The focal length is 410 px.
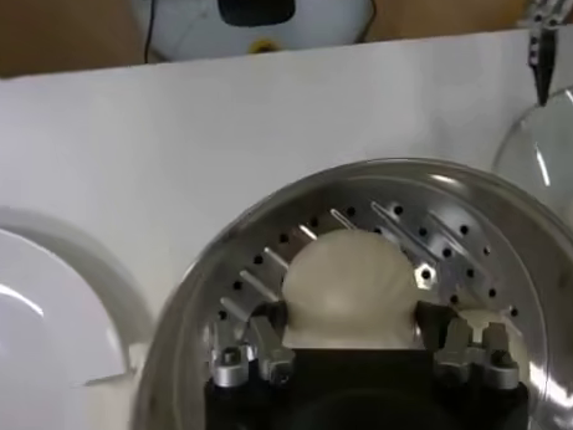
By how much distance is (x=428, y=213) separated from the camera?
292 millimetres

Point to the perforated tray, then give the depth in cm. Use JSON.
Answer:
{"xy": [477, 251], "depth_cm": 29.4}

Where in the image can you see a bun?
(347, 290)

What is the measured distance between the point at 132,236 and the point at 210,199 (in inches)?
3.34

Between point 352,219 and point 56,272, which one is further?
point 56,272

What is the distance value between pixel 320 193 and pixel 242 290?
0.09 m

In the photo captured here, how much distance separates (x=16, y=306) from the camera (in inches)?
16.45

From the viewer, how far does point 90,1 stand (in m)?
1.13

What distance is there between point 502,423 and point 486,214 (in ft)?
0.63

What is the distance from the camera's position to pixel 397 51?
0.44 m

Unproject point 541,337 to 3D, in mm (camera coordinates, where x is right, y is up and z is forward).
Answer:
(197, -95, 293)

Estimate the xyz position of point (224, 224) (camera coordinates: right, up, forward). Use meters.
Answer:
(-0.062, -0.009, 0.429)

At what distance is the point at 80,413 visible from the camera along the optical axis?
16.21 inches

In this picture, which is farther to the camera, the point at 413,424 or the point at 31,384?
the point at 31,384

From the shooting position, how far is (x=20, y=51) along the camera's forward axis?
1125 millimetres

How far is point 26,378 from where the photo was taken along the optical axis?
1.379 ft

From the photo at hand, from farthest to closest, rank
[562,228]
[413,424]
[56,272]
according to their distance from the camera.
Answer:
1. [56,272]
2. [562,228]
3. [413,424]

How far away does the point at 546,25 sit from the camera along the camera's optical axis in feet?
1.03

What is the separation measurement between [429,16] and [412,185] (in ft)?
3.47
